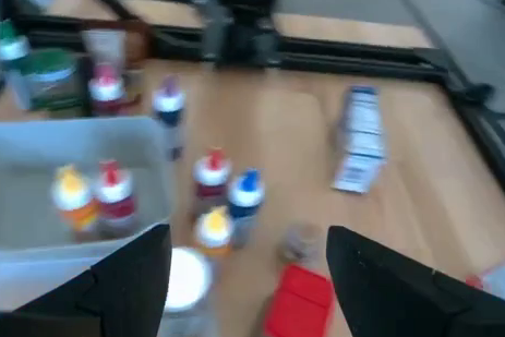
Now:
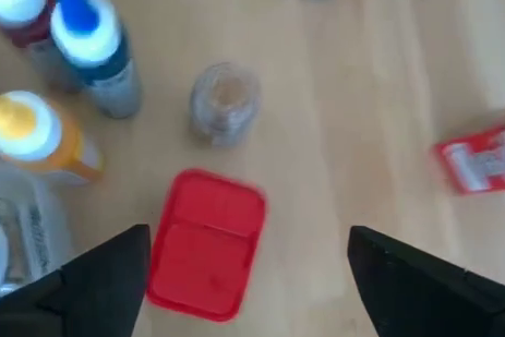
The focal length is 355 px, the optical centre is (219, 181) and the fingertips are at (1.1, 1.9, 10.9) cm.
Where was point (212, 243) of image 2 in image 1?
[305, 306]
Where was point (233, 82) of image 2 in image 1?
[311, 228]
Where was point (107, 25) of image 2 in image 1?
[260, 189]
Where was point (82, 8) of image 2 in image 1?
[254, 179]
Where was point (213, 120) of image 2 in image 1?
[298, 248]
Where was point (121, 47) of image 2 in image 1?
[261, 200]
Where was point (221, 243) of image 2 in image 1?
[310, 307]
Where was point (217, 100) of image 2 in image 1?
[302, 236]
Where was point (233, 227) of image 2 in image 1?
[318, 299]
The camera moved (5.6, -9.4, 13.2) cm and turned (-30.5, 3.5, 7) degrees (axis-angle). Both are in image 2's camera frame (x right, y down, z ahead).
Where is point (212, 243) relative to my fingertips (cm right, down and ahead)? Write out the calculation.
Match in image 1: (305, 306)
Lens distortion: small
Without the rotation = (305, 306) rotated by (30.5, -3.5, -7) degrees = (282, 102)
Disparity in y = 102 - 243 = -141 px
Pixels from centre = 102 - 181 = -79 px
Depth = (focal length * move down - pixels from centre * move ahead) / disparity = (355 * (-9.4) - (-79) * 13.2) / (-141) = (-3337 - (-1042.8)) / (-141) = -2294.2 / (-141) = 16.3 cm
Right of the camera = (x - centre x) * depth / focal length = (212 - 219) * 16.3 / 355 = -0.3 cm
Down from the camera = (y - centre y) * depth / focal length = (243 - 181) * 16.3 / 355 = 2.8 cm
Offset = (right, down, depth) - fingertips = (-0.3, 2.8, 16.3) - (1.1, 1.9, 10.9) = (-1.4, 0.9, 5.4) cm
Between the fingers? no
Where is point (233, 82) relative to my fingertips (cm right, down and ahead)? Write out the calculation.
Match in image 1: (311, 228)
Lens distortion: small
Without the rotation = (311, 228) rotated by (30.5, -3.5, -7) degrees = (288, 20)
Disparity in y = 20 - 82 = -62 px
Pixels from centre = 20 - 181 = -161 px
Depth = (focal length * move down - pixels from centre * move ahead) / disparity = (355 * (-9.4) - (-161) * 13.2) / (-62) = (-3337 - (-2125.2)) / (-62) = -1211.8 / (-62) = 19.5 cm
Right of the camera = (x - centre x) * depth / focal length = (233 - 219) * 19.5 / 355 = 0.8 cm
Down from the camera = (y - centre y) * depth / focal length = (82 - 181) * 19.5 / 355 = -5.4 cm
Offset = (right, down, depth) - fingertips = (0.8, -5.4, 19.5) - (1.1, 1.9, 10.9) = (-0.3, -7.3, 8.6) cm
Between the fingers? no
